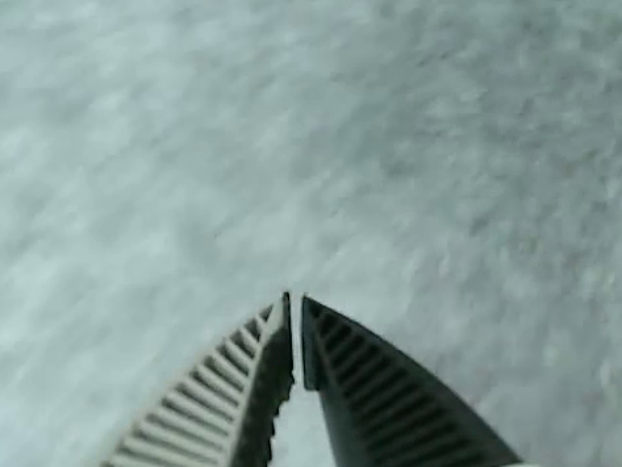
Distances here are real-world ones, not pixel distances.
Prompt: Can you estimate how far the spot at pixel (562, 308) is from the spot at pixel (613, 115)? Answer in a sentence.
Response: Going straight from the spot at pixel (613, 115) to the spot at pixel (562, 308) covers 2.3 in.

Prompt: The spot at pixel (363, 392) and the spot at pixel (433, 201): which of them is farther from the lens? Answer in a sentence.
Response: As for the spot at pixel (363, 392) and the spot at pixel (433, 201), the farther away is the spot at pixel (433, 201).

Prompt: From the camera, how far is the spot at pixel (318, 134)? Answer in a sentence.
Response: From where the picture was taken, the spot at pixel (318, 134) is about 6.4 in away.

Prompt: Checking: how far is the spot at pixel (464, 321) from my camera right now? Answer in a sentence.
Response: The camera is separated from the spot at pixel (464, 321) by 7.0 in.

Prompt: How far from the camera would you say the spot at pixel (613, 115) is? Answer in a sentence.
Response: Judging by eye, the spot at pixel (613, 115) is 6.4 in from the camera.

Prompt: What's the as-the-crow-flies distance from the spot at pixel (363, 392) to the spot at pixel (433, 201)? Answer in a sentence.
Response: The 3D distance between the spot at pixel (363, 392) and the spot at pixel (433, 201) comes to 3.2 in.

